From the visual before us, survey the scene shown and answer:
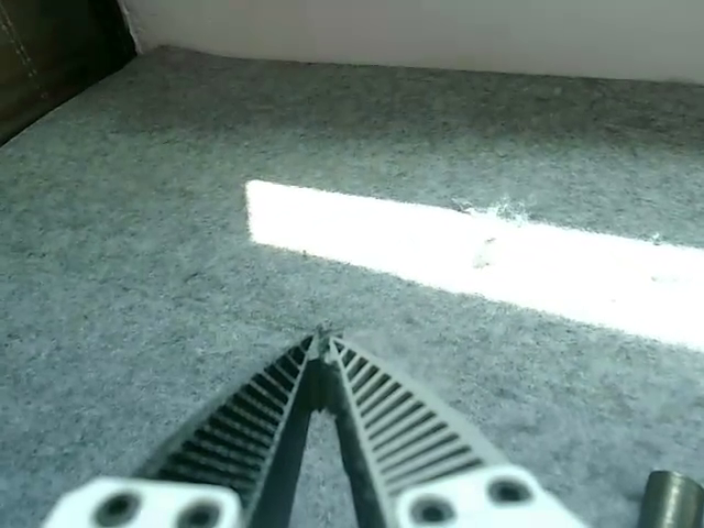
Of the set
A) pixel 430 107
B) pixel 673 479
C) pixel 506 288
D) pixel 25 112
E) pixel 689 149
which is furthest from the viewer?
pixel 25 112

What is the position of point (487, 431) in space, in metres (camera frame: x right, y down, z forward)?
(0.056, 0.068, 0.204)

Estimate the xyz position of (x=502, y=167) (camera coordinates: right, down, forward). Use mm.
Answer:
(99, -64, 327)

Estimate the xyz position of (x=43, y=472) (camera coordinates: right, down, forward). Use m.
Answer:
(-0.133, 0.090, 0.214)

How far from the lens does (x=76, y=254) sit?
1.029 ft

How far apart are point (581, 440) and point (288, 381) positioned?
0.143m

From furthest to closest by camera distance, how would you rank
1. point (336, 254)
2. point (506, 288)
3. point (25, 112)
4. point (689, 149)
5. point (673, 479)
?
point (25, 112)
point (689, 149)
point (336, 254)
point (506, 288)
point (673, 479)

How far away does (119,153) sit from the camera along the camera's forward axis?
397 mm

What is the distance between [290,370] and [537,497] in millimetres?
62

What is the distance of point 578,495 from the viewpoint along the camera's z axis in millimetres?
183

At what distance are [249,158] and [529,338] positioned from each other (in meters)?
0.239

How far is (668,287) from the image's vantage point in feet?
0.802

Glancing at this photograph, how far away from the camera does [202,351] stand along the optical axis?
0.818ft

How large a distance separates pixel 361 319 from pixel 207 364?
3.11 inches

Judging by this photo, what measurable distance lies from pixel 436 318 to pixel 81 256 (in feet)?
0.732

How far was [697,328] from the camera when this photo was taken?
227 millimetres

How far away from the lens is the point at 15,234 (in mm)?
336

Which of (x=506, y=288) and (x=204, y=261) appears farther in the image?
(x=204, y=261)

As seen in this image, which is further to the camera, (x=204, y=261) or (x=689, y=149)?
(x=689, y=149)

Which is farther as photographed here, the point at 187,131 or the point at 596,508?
the point at 187,131

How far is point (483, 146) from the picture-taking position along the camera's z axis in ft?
1.134

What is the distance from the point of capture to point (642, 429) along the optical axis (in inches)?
7.78

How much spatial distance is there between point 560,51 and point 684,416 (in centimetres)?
30.3
